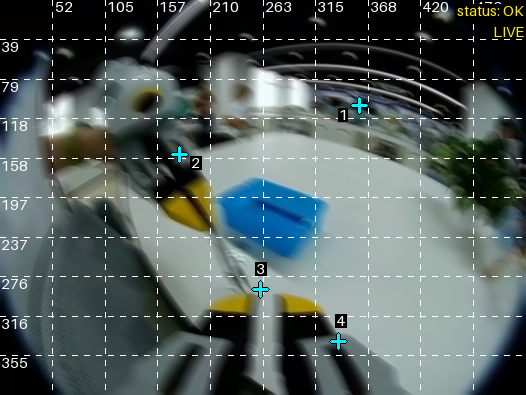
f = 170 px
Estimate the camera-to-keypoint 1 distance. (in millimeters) About 4160mm
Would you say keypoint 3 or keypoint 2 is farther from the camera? Keypoint 3
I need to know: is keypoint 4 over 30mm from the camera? Yes
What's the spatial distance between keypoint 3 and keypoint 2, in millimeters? About 196mm
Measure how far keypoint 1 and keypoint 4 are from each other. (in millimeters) About 6070mm
